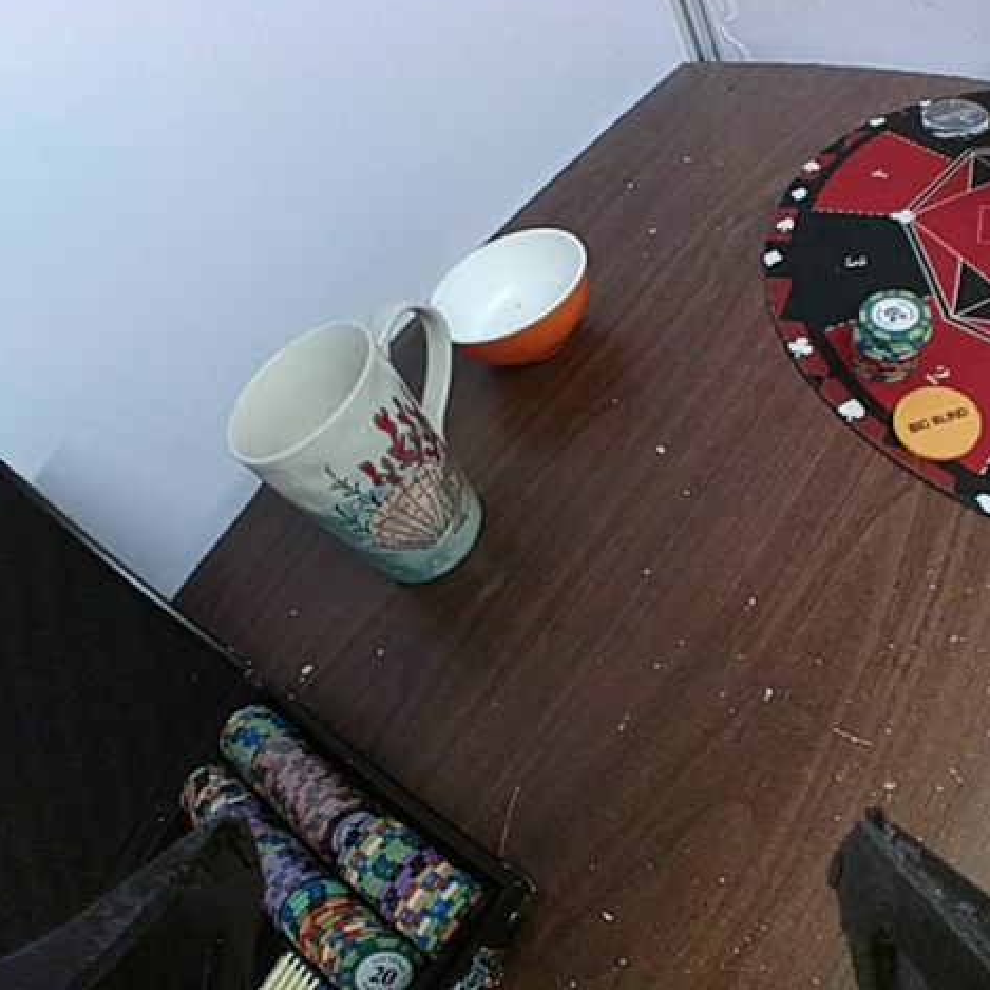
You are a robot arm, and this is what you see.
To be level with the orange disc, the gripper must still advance 26.4 cm.
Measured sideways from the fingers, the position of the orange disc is 20.4 cm to the right.
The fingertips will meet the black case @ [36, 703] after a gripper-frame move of 29.5 cm to the left, 15.6 cm down and 18.1 cm forward.
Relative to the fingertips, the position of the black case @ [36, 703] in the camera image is higher.
